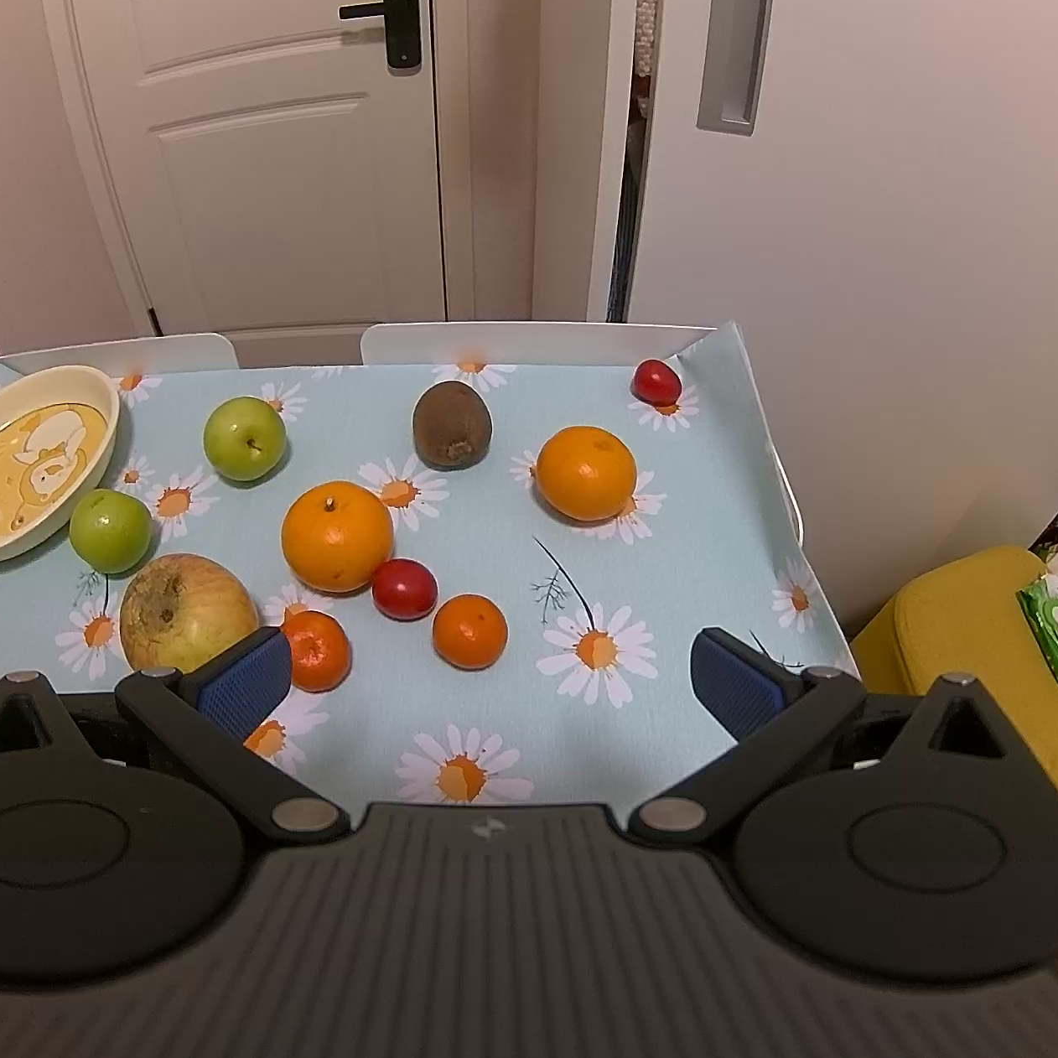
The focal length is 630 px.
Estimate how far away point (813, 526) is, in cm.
74.2
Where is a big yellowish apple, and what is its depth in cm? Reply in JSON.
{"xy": [189, 611], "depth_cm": 25.8}
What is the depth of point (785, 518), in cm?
32.6
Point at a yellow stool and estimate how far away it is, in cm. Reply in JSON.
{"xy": [981, 640], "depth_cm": 63.8}
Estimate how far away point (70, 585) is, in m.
0.334
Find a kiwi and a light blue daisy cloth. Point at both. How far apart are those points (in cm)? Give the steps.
Kiwi: pixel (452, 426), depth ≈ 38.0 cm
Light blue daisy cloth: pixel (595, 557), depth ≈ 35.2 cm
Offset in the image plane ≈ 11.3 cm
Depth offset = 38.0 - 35.2 = 2.8 cm
Distance = sqrt(offset in the image plane^2 + depth offset^2) = sqrt(11.3^2 + 2.8^2) = 11.6 cm
